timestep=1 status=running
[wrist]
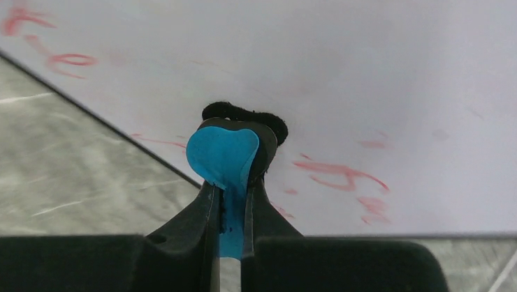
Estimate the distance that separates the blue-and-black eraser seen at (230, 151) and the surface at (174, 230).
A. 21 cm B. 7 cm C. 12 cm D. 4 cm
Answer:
D
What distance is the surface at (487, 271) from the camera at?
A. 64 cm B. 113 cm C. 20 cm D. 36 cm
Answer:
D
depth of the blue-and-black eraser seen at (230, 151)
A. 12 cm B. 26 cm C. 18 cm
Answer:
A
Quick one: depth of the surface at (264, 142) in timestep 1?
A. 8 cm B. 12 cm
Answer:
B
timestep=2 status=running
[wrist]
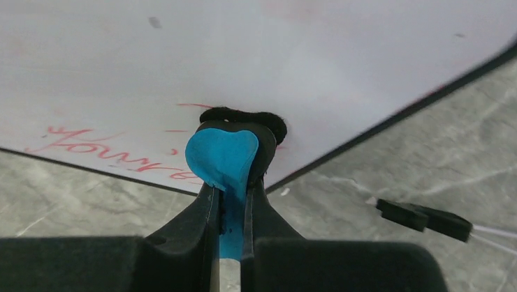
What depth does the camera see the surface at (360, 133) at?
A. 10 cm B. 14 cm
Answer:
B
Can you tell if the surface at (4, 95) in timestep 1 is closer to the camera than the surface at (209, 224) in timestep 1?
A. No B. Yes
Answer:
A
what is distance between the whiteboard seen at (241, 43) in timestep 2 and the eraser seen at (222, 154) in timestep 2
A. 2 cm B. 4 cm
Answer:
B
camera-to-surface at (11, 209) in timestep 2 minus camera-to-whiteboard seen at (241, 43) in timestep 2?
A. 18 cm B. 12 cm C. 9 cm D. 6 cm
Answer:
B
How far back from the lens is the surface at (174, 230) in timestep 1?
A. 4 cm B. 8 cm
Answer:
B
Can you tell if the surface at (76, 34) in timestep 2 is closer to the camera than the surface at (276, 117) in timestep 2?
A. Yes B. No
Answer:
A
